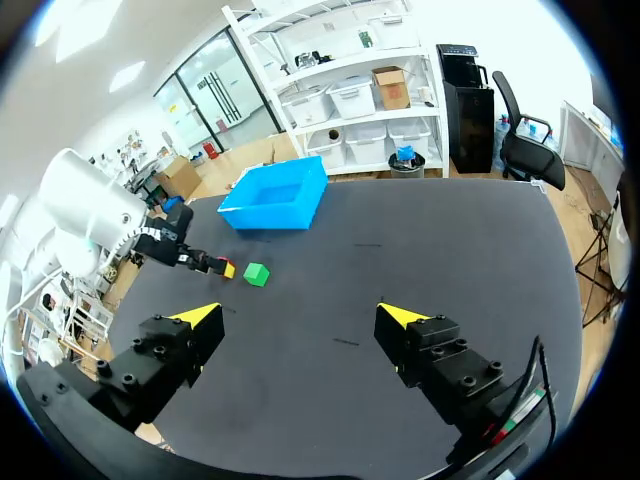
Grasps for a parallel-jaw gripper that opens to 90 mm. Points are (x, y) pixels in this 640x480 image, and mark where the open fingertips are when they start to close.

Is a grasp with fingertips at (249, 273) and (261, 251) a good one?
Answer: No

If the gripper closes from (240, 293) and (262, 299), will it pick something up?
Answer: No

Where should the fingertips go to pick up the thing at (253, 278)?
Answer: [[255, 292], [266, 264]]

